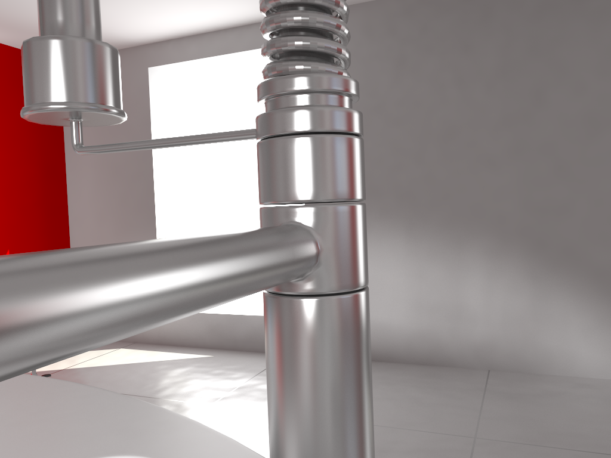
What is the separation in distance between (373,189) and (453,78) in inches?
36.6

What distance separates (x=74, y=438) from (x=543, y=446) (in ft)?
7.88

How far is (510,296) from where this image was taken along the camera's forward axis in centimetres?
351

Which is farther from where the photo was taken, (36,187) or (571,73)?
(36,187)

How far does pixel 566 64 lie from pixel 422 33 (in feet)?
3.11

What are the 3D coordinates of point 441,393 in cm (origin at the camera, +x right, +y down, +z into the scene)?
(82, 99, 317)

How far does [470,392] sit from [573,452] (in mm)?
823

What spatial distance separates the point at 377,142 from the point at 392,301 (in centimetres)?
115

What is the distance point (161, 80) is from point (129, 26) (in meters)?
0.66

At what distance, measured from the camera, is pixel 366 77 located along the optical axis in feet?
12.5

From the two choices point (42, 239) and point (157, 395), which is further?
point (42, 239)

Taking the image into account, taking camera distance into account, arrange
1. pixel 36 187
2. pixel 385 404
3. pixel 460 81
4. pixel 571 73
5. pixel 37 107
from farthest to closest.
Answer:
pixel 36 187 → pixel 460 81 → pixel 571 73 → pixel 385 404 → pixel 37 107

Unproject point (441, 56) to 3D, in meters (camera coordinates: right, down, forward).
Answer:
(0.92, -1.17, 3.60)

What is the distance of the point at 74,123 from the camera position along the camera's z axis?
0.25 meters

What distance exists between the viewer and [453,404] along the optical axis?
9.84 feet

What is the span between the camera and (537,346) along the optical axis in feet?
11.4

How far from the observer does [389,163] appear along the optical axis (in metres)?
3.77

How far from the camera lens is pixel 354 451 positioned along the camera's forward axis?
0.19 m

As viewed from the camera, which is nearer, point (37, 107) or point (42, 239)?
point (37, 107)

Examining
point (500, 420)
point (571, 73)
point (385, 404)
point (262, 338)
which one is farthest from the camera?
point (262, 338)

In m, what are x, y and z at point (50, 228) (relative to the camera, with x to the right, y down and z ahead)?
(-2.30, 0.00, 4.77)

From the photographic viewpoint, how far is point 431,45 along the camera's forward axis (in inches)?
143

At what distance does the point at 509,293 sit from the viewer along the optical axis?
3510 mm
